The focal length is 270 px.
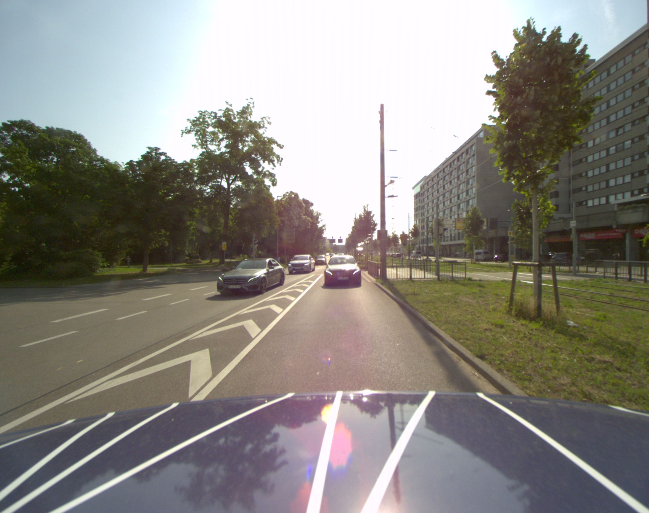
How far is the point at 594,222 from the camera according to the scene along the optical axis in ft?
112

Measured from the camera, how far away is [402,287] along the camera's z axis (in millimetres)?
11486

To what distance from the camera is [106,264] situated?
83.2 feet

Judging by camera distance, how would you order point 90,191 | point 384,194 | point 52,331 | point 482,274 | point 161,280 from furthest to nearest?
point 90,191 > point 161,280 > point 482,274 > point 384,194 > point 52,331

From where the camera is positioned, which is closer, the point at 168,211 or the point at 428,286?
the point at 428,286

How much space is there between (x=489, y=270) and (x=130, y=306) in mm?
22547

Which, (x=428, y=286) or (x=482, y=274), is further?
(x=482, y=274)

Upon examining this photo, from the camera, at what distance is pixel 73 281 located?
66.9 feet

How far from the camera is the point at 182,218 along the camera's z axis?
2532 centimetres

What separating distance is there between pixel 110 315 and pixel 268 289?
5243 millimetres

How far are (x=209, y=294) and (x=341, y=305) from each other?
665 cm

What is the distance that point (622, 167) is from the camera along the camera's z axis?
42197 millimetres

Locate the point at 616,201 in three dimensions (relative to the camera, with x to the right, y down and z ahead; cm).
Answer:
(4241, -805, 3711)

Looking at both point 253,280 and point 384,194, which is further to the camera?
point 384,194

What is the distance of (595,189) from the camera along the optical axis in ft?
154

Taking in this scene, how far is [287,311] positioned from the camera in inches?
324

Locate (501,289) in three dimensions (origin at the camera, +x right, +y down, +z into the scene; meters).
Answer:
(7.46, 1.38, 11.04)

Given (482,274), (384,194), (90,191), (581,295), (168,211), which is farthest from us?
(168,211)

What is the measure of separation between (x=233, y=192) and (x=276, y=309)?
30.5 metres

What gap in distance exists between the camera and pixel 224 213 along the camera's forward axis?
3391cm

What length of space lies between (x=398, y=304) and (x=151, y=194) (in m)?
25.0

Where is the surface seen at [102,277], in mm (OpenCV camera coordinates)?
(-17307, 1620, 22531)

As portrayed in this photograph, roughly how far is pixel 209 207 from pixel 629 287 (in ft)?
109
